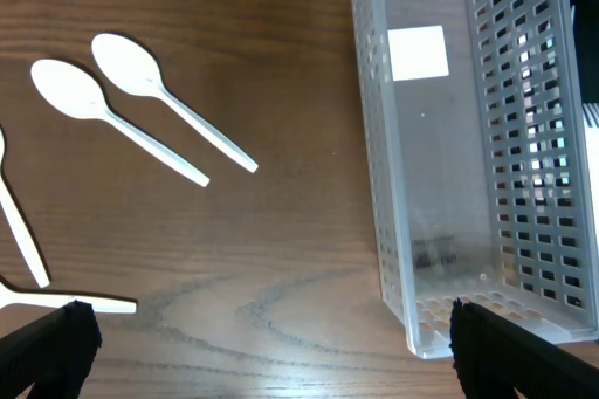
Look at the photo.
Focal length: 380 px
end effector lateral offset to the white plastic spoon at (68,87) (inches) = left by 6.6
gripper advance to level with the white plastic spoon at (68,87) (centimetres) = 24.9
